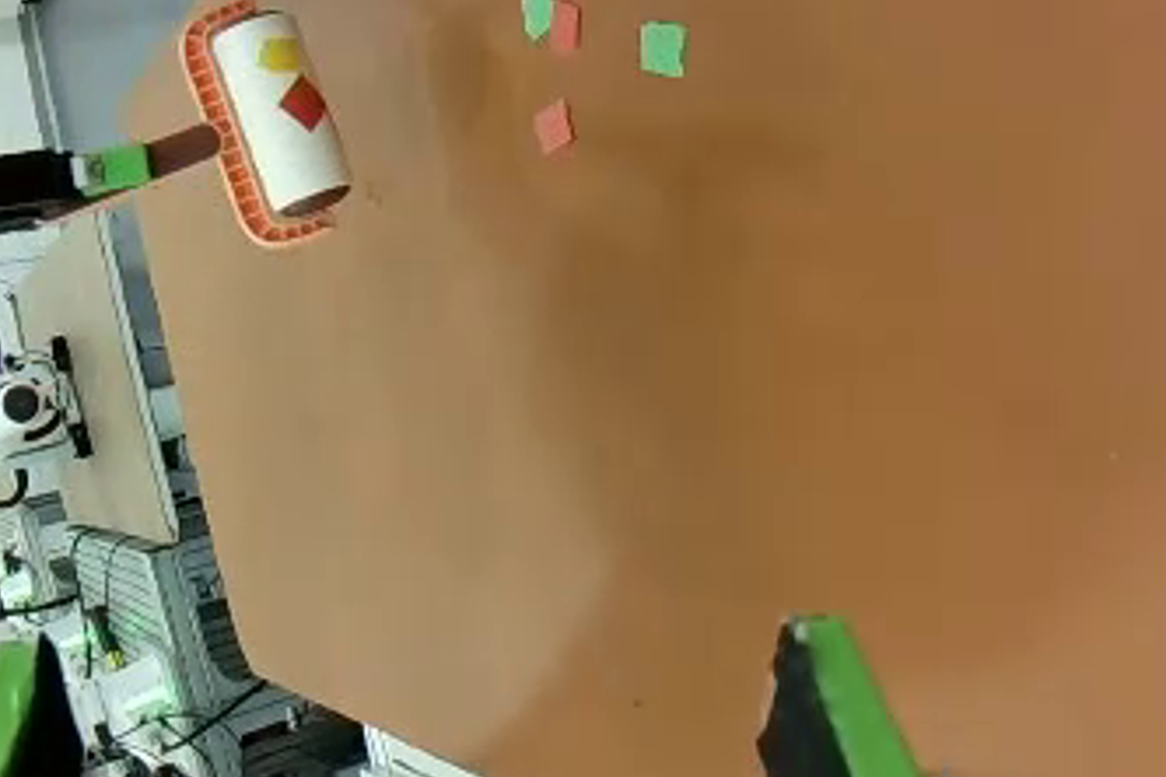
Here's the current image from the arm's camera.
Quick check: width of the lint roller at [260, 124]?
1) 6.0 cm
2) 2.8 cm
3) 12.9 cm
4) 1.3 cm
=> 1
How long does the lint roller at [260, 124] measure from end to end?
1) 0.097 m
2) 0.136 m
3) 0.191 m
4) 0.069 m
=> 2
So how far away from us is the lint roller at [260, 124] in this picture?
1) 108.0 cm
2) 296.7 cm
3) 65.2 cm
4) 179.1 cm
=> 3
